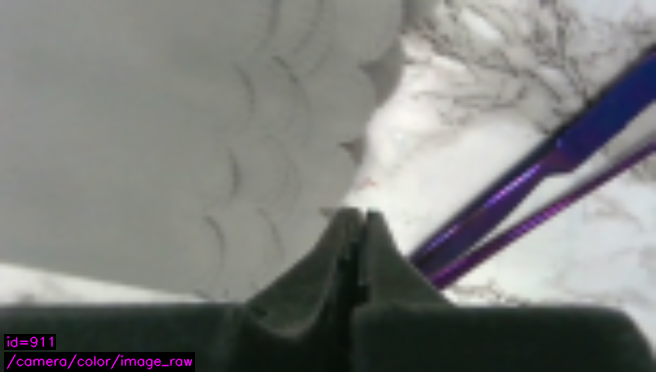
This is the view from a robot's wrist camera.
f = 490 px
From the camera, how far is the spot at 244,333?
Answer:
3.8 cm
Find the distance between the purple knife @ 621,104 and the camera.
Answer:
18.1 cm
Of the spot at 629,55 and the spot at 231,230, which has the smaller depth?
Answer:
the spot at 629,55
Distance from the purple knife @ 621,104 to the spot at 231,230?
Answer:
17.9 cm
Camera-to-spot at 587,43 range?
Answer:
17.1 cm
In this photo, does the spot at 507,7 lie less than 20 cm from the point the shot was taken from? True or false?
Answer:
true
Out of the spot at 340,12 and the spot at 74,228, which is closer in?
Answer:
the spot at 340,12
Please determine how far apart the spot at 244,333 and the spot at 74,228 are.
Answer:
22.7 cm
